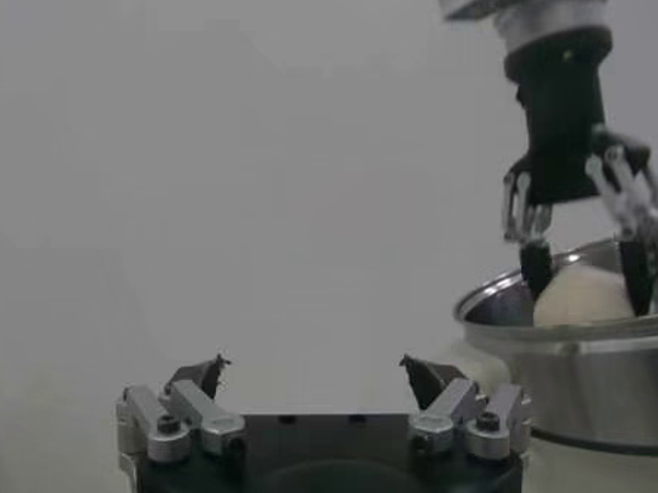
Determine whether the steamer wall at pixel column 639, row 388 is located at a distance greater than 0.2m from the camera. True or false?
True.

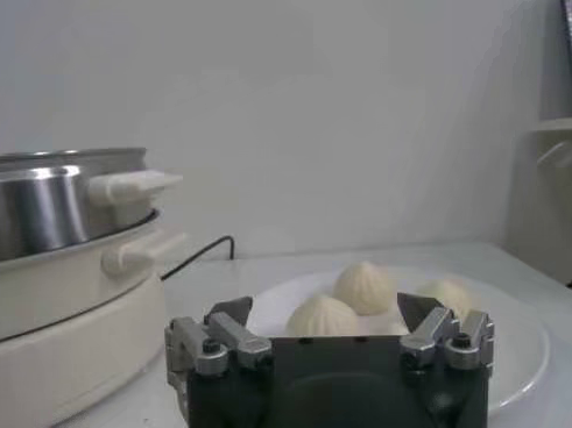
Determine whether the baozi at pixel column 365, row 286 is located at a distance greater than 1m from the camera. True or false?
False.

